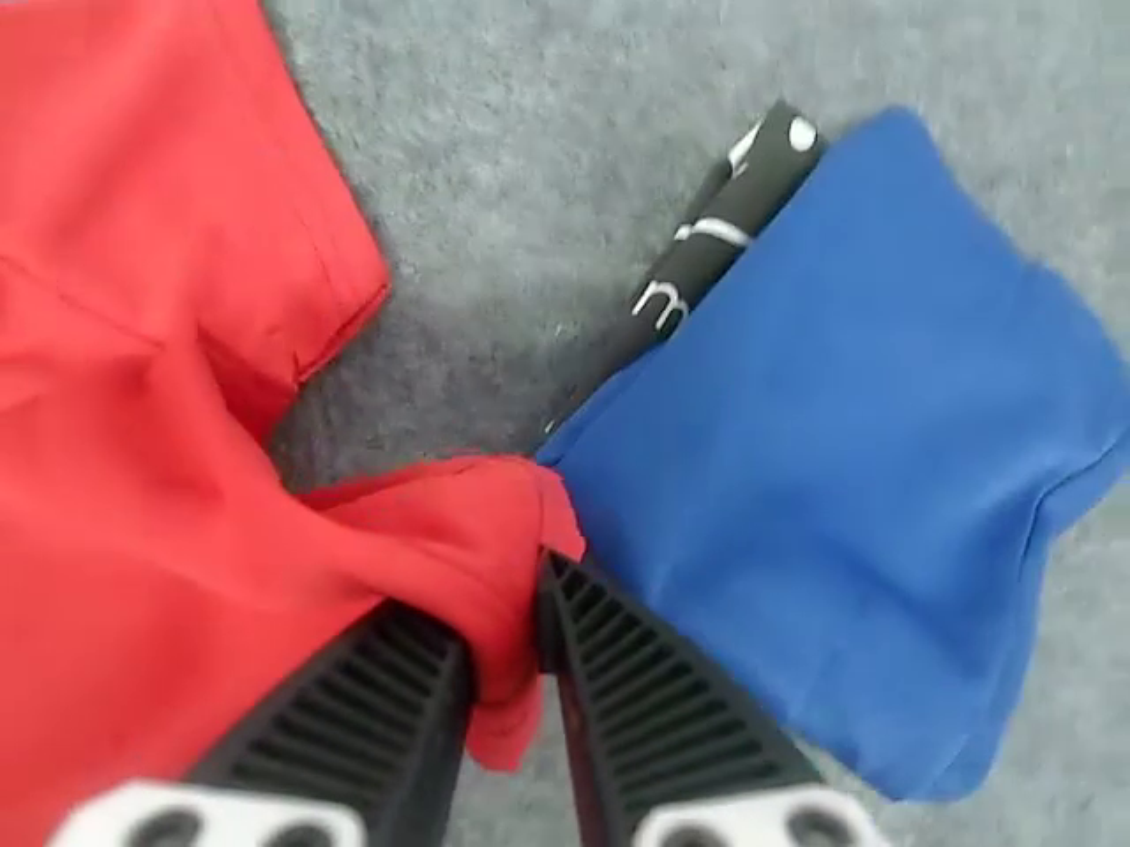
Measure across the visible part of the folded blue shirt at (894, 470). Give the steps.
Actual size: about 13.3 cm
Opposite edges: (709, 294), (1037, 606)
Size in pixels = sqrt((1037 - 709)^2 + (606 - 294)^2) = 453 px
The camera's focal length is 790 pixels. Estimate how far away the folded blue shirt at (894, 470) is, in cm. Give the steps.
Depth = focal length * actual size / size in pixels = 790 * 13.3 / 453 = 23.2 cm
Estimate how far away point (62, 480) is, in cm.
16.6
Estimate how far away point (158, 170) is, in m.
0.19
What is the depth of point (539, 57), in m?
0.26
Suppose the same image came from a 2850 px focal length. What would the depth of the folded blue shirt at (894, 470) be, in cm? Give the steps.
Depth = focal length * actual size / size in pixels = 2850 * 13.3 / 453 = 83.7 cm
